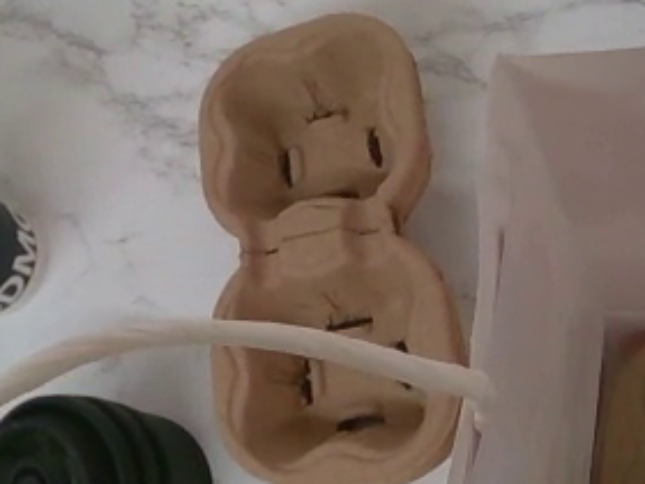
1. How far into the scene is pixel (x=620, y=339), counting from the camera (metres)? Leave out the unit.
0.362
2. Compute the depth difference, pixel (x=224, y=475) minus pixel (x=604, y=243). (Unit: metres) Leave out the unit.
0.181
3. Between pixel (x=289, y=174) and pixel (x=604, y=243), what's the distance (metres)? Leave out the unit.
0.219
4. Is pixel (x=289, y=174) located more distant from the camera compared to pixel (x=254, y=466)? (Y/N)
Y
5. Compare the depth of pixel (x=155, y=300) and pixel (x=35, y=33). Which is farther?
pixel (x=35, y=33)
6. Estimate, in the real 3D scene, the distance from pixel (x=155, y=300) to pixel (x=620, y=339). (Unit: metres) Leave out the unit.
0.246
